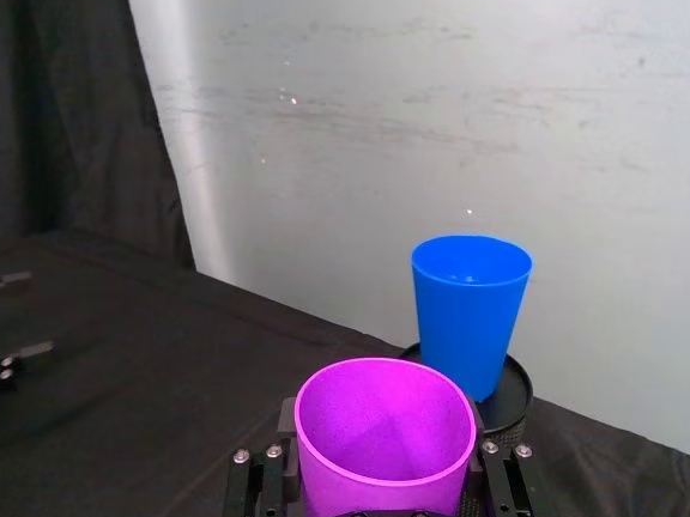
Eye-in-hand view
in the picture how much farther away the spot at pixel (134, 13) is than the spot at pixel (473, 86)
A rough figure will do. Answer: about 223 mm
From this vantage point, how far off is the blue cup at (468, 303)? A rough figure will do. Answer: about 230 mm
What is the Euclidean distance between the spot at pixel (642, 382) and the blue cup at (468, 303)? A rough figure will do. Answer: about 569 mm
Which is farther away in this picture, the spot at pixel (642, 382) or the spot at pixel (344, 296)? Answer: the spot at pixel (344, 296)
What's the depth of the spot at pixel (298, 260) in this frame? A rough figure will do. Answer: about 945 mm
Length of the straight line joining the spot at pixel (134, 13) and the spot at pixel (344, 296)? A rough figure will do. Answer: about 645 mm
